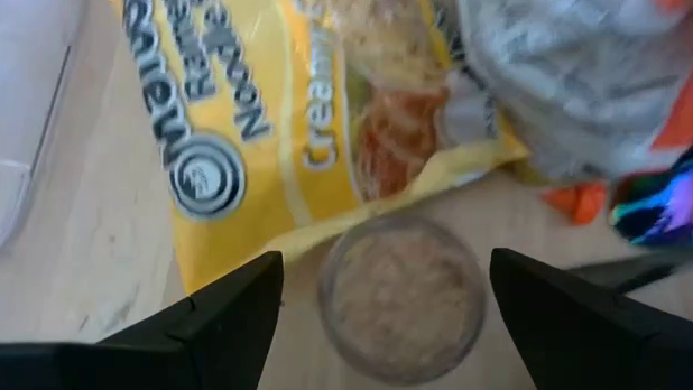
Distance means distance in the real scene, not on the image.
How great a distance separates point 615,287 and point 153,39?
17.2 cm

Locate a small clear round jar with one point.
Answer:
(403, 295)

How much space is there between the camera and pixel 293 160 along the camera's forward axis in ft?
0.332

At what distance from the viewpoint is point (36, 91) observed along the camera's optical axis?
6.42 inches

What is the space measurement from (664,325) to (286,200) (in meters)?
0.086

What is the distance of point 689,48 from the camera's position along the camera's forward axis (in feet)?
0.242

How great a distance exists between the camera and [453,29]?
0.424 feet

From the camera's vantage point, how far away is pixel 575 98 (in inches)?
3.49

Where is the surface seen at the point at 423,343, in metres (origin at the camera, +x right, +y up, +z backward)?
(0.027, -0.053, -0.128)

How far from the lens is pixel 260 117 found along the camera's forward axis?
0.100 metres

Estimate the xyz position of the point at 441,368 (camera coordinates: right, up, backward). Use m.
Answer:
(0.033, -0.061, -0.127)

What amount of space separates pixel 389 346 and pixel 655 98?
10.6 centimetres

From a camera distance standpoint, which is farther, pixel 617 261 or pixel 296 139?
pixel 617 261

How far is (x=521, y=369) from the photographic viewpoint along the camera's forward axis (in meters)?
0.125

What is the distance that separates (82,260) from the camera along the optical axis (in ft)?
0.477

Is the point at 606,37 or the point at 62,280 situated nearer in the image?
the point at 606,37

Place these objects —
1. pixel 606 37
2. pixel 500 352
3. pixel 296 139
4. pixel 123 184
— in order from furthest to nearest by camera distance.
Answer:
pixel 123 184 → pixel 500 352 → pixel 296 139 → pixel 606 37
